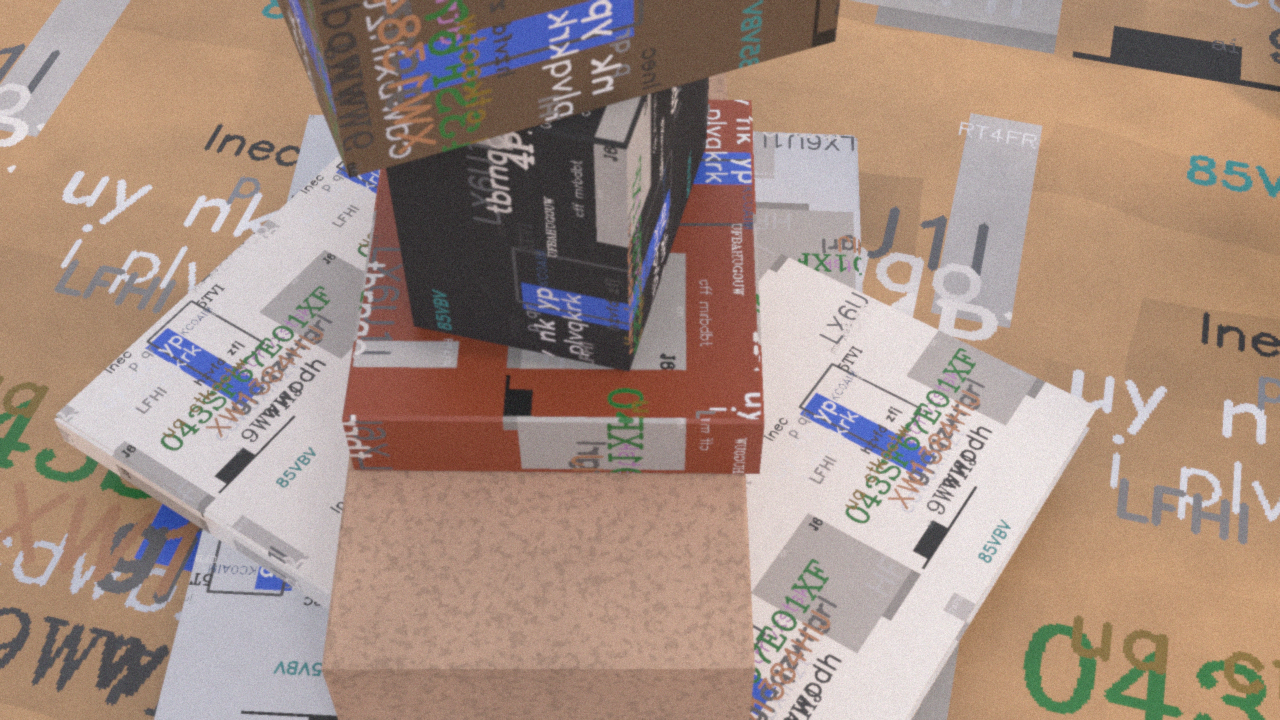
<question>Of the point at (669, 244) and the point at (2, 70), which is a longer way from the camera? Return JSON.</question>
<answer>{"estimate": "point at (2, 70)"}</answer>
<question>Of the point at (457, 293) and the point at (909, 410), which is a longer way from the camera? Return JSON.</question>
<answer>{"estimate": "point at (909, 410)"}</answer>
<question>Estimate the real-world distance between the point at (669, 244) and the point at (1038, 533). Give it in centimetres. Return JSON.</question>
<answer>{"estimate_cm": 14.0}</answer>
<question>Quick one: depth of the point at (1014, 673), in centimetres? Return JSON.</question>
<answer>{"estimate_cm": 40.8}</answer>
